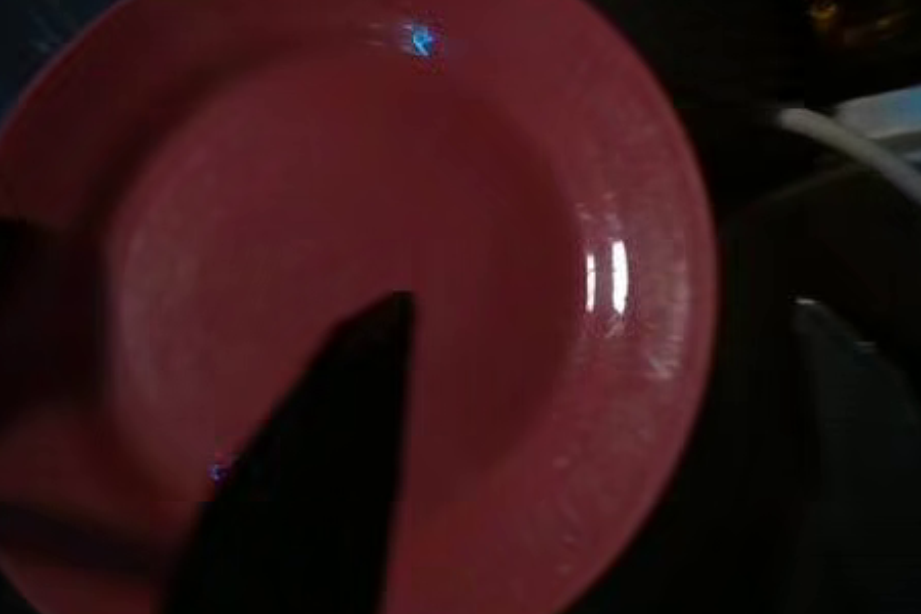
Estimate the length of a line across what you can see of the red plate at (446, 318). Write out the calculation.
Physical size ≈ 18.3 cm
Edges: (41, 273), (708, 348)
Apparent size = √((708 − 41)² + (348 − 273)²) = 671 px
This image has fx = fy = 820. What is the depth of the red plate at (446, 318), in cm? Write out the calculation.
Depth = focal length × physical size ÷ apparent size = 820 × 18.3 ÷ 671 = 22.4 cm
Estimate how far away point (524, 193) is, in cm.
23.3
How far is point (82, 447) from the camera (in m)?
0.21
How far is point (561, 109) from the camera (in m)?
0.23
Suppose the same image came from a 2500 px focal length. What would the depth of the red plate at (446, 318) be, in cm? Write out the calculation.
Depth = focal length × physical size ÷ apparent size = 2500 × 18.3 ÷ 671 = 68.2 cm
